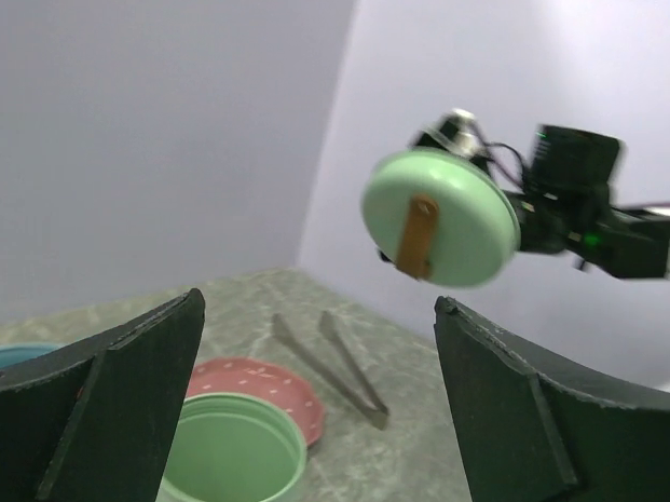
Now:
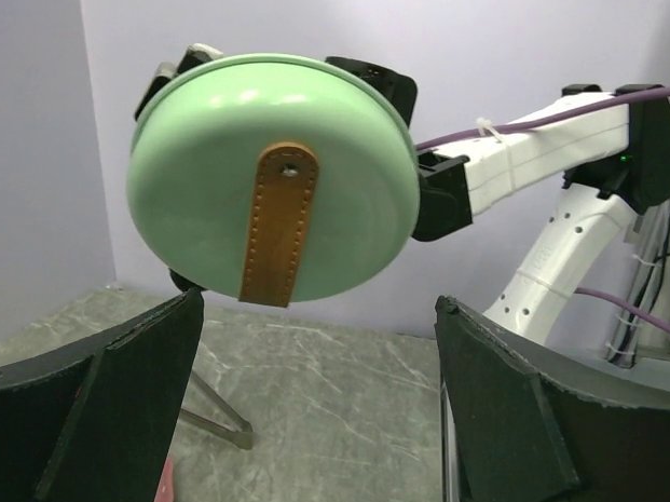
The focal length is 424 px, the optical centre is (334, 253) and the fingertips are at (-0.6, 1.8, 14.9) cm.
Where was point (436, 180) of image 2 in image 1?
[641, 227]
